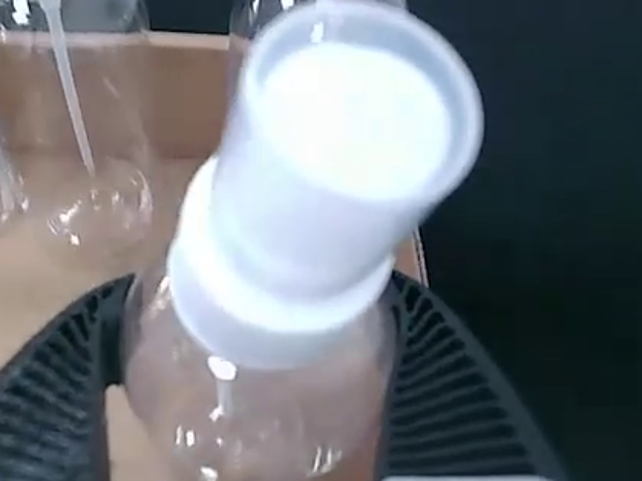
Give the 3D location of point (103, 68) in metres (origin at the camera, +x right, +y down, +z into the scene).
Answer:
(-0.048, -0.038, 0.147)

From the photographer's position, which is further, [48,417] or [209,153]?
[209,153]

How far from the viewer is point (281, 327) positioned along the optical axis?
0.091 meters

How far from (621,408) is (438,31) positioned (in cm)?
14.9

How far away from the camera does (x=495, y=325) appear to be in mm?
214

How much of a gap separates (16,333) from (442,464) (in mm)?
141

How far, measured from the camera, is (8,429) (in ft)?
0.292

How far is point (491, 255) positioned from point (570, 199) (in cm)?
3.9

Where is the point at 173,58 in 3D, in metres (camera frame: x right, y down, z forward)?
(-0.042, -0.052, 0.192)

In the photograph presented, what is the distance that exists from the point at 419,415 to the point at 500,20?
8.80 inches

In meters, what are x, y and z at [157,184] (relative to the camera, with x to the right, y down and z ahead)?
(-0.053, -0.018, 0.219)

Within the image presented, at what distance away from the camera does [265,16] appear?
0.143 meters

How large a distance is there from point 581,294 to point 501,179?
4.5cm

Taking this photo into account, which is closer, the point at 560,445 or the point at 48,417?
the point at 48,417

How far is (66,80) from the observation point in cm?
14.5

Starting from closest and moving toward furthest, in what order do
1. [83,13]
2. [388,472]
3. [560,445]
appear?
1. [388,472]
2. [83,13]
3. [560,445]

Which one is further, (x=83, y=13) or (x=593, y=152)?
(x=593, y=152)

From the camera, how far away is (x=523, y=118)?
0.257 metres

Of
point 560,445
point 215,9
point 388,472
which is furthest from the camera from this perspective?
point 215,9

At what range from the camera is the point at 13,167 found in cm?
18.2

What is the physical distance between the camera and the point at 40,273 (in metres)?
0.200

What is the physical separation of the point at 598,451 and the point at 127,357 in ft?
0.469

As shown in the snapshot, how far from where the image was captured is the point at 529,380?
207 mm
